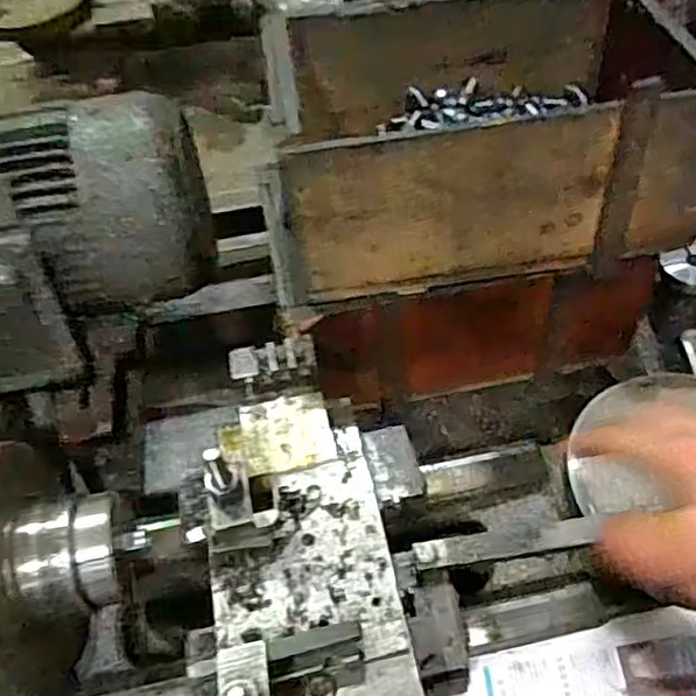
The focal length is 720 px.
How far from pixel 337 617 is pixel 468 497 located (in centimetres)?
17.6

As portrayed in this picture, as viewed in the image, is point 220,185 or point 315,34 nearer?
point 315,34

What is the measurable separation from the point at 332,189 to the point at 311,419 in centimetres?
18.0

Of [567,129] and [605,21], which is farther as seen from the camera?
[605,21]

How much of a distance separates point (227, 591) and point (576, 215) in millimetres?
397

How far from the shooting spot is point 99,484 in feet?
2.422

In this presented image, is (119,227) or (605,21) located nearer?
(119,227)

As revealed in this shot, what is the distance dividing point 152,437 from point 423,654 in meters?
0.750

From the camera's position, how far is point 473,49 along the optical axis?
2.393 ft

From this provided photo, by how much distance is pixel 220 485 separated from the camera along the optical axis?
0.433m

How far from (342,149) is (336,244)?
0.080m

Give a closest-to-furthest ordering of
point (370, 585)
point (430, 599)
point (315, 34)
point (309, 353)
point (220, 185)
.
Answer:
point (370, 585)
point (430, 599)
point (309, 353)
point (315, 34)
point (220, 185)

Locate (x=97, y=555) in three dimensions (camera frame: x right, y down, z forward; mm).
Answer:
(-145, 120, 416)

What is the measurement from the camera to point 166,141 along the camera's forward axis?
64.1 centimetres

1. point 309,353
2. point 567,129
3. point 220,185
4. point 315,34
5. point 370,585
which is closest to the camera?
point 370,585

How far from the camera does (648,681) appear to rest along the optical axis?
0.527 metres

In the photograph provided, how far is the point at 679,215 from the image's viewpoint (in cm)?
60.1

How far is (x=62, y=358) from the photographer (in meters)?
0.623

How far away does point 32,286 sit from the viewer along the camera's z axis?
0.595 m

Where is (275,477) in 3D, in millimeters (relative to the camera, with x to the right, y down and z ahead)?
(-49, 89, 488)

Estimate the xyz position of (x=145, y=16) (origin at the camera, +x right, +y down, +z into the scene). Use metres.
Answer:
(-0.320, -0.523, 1.174)

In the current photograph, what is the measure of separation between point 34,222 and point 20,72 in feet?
2.715

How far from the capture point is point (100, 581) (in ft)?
1.374
